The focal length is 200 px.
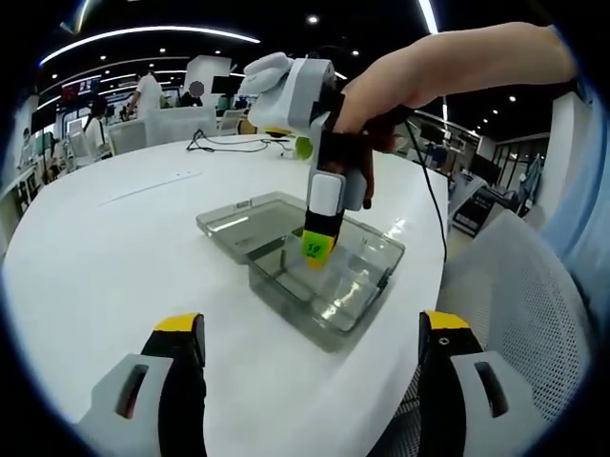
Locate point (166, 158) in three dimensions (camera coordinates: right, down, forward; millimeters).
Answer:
(-509, -244, 548)

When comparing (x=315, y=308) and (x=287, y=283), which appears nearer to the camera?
(x=315, y=308)

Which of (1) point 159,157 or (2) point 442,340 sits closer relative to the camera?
(2) point 442,340

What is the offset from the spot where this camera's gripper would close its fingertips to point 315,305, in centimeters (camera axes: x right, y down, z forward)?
(0.3, 2.3, 8.4)

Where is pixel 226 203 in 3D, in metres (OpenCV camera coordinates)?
(-0.156, -0.045, 0.350)

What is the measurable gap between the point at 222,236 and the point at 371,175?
0.18 m

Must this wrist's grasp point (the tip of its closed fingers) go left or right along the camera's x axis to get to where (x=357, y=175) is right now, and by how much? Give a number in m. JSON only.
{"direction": "right", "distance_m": 0.032}

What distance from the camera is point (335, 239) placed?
169 mm

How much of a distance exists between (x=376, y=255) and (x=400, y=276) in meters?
0.05

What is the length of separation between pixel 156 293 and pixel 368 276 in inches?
10.07

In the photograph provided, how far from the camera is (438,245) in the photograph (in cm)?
36.1

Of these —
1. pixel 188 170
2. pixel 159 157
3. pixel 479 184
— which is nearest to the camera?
pixel 188 170

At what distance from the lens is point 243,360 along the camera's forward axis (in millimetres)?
133

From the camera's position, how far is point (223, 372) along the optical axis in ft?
0.39

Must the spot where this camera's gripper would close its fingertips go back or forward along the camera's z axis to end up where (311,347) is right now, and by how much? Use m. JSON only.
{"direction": "forward", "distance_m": 0.041}

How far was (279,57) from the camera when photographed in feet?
0.36

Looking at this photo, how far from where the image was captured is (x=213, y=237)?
219 mm

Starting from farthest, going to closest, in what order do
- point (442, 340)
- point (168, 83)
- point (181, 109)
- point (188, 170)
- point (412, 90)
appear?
point (168, 83) → point (181, 109) → point (188, 170) → point (412, 90) → point (442, 340)

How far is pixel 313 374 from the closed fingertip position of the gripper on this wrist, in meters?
0.07

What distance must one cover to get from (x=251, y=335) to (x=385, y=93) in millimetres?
218

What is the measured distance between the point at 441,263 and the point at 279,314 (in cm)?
29.7

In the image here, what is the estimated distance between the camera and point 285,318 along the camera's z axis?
0.18 metres

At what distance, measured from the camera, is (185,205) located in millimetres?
318

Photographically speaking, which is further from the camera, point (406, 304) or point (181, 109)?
point (181, 109)

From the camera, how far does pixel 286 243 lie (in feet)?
0.74

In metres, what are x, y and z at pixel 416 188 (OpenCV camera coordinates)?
(0.442, -0.163, 0.737)

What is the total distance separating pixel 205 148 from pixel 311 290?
2.466 feet
